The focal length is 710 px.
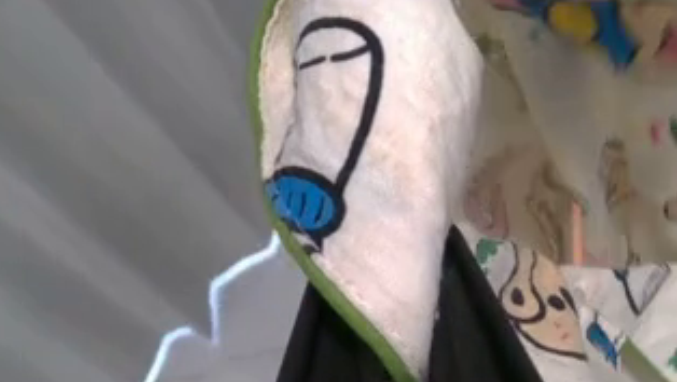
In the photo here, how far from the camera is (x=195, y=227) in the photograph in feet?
4.68

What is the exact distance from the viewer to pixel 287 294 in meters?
1.49

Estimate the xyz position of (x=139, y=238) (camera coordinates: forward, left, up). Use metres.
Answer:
(1.346, 0.384, -0.093)

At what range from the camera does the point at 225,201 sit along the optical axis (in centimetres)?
144.7

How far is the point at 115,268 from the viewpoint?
52.60 inches

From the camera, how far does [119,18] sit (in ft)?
3.82

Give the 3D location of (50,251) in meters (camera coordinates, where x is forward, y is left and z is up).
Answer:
(1.238, 0.513, -0.108)

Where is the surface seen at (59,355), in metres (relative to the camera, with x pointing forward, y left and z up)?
(1.324, 0.539, -0.317)

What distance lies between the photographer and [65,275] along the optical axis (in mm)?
1274

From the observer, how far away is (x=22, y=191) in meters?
1.16

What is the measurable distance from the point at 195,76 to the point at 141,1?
0.17m

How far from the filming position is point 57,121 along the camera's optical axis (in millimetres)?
1159

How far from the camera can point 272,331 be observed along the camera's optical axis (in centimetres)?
144.8
